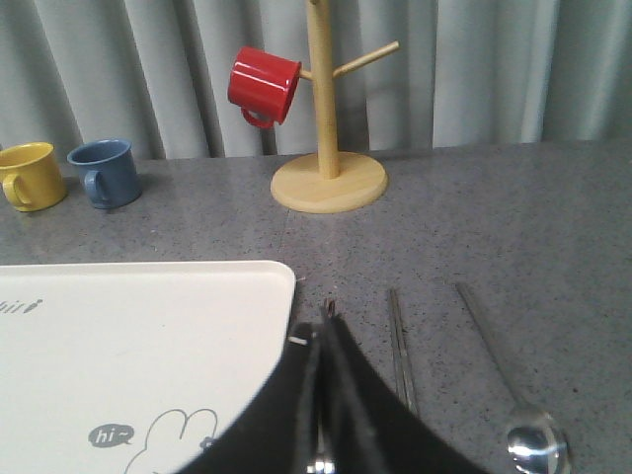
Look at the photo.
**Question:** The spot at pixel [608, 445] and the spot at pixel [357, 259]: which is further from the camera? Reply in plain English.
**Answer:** From the camera's viewpoint, the farther of the spot at pixel [608, 445] and the spot at pixel [357, 259] is the spot at pixel [357, 259].

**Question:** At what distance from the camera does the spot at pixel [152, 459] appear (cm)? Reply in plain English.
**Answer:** The camera is separated from the spot at pixel [152, 459] by 32.1 centimetres.

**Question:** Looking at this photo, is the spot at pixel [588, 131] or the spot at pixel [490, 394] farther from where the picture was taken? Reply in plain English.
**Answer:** Measured from the camera, the farther of the spot at pixel [588, 131] and the spot at pixel [490, 394] is the spot at pixel [588, 131].

